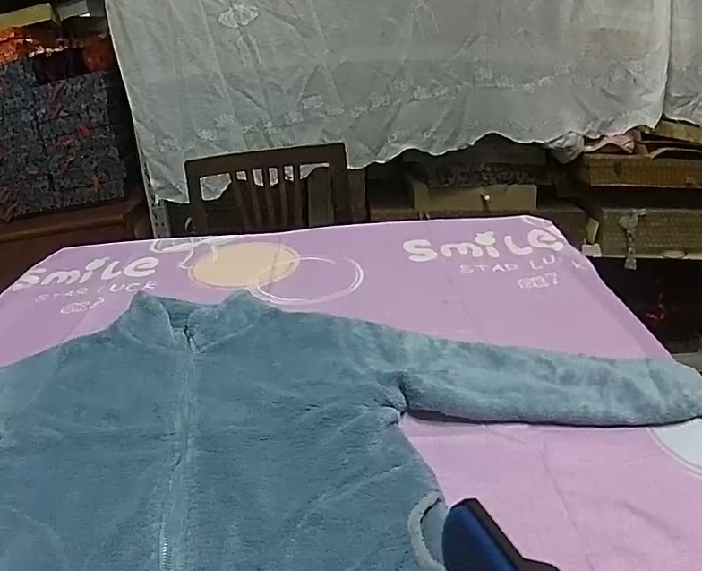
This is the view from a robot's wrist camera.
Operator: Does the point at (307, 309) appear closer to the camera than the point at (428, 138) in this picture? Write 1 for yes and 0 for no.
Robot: 1
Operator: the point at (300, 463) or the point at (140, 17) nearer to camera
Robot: the point at (300, 463)
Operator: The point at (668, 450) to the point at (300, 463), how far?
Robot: 11.6 inches
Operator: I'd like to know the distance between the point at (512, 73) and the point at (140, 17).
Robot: 35.5 inches
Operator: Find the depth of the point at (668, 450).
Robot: 14.8 inches
